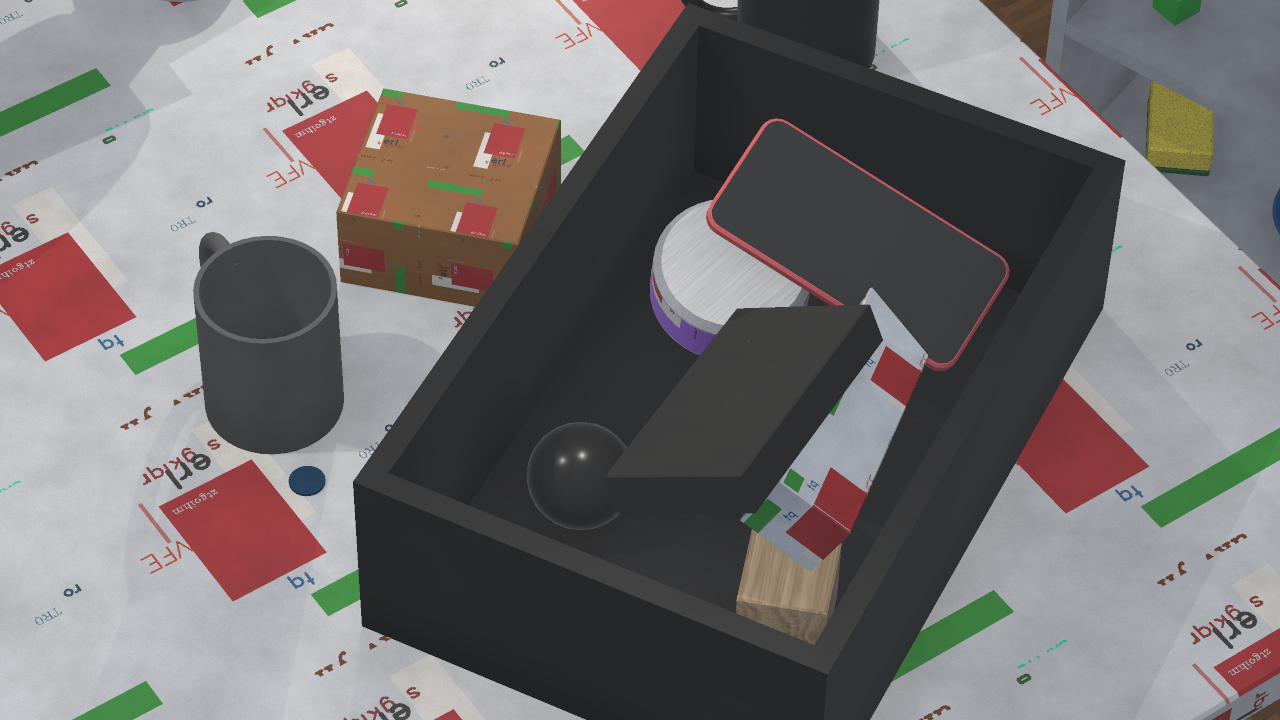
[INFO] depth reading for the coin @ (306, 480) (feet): 7.2
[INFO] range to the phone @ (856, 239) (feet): 7.1
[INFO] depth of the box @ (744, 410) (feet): 6.7
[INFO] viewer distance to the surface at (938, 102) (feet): 7.3
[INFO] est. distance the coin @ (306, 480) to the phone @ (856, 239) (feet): 1.1
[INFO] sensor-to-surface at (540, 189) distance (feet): 7.4
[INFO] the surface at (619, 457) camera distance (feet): 7.0
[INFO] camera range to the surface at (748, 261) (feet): 7.1
